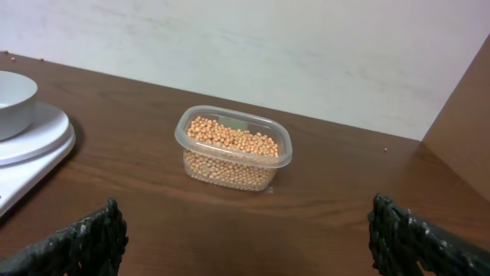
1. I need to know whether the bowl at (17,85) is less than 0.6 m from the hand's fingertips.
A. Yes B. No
A.
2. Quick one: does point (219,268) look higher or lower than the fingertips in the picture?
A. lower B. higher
A.
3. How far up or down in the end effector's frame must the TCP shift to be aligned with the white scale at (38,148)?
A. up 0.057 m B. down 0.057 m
B.
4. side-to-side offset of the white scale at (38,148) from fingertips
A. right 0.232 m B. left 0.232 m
B.
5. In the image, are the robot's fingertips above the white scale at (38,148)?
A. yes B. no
B.
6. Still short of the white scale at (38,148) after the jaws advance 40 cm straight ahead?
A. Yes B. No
B.
